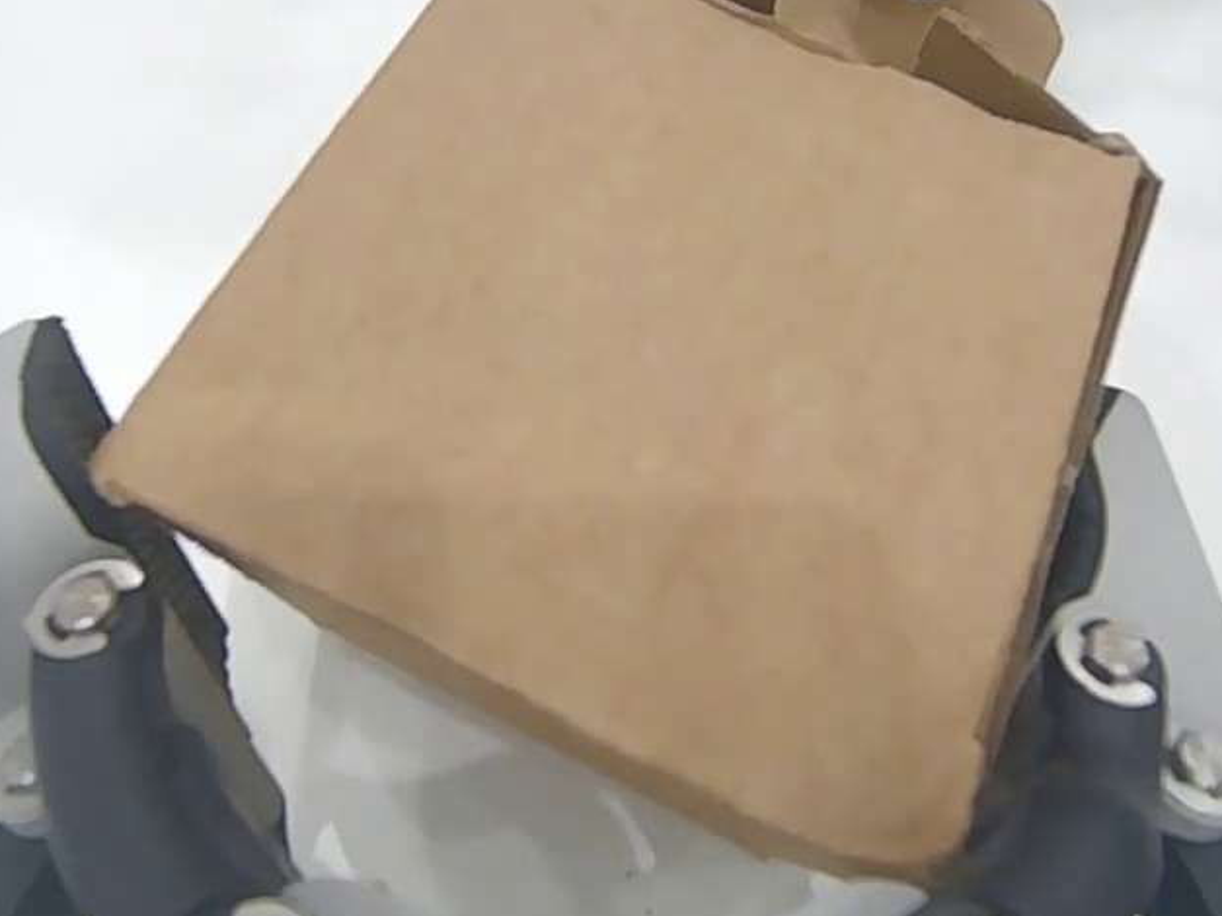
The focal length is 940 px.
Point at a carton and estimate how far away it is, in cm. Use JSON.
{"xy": [649, 377], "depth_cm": 8.4}
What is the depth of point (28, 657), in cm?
8.1
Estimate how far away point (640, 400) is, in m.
0.084
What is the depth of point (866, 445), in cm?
8.8
